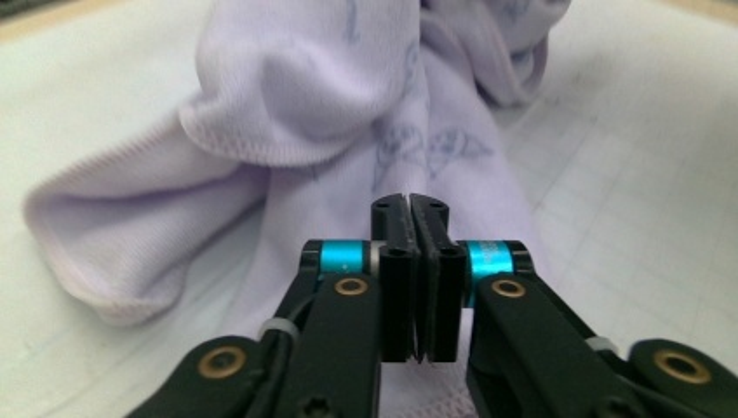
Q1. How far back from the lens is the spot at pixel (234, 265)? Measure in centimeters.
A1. It's roughly 15.1cm from the lens.

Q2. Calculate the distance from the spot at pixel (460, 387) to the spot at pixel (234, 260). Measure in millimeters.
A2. ~97mm

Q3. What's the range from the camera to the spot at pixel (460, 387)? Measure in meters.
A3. It's 0.104m away.

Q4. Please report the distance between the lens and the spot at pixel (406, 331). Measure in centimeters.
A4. The spot at pixel (406, 331) sits about 8.1cm away.

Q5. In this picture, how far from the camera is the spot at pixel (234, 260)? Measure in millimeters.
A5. The depth is 152mm.

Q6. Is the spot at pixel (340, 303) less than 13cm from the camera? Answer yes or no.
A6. Yes

